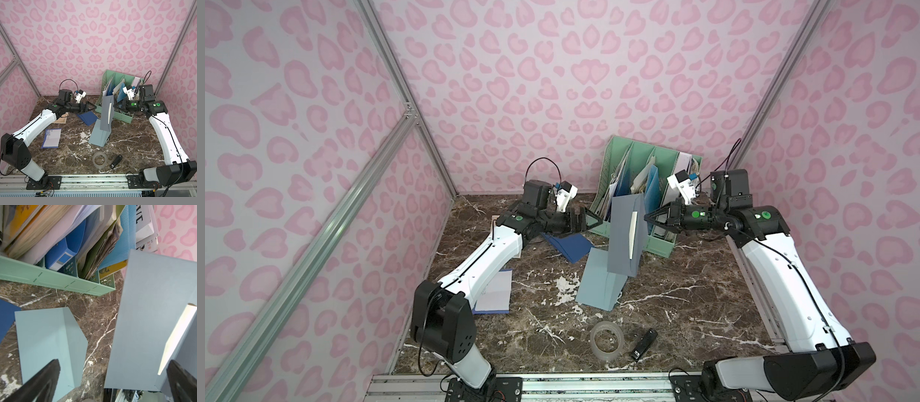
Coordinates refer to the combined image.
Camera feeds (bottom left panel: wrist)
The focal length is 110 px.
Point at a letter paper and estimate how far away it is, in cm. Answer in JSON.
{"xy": [175, 336], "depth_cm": 15.0}
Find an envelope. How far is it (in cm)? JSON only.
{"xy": [152, 314], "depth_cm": 13.6}
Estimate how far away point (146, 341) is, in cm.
14.7
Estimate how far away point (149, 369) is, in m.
0.16
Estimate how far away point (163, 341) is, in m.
0.15
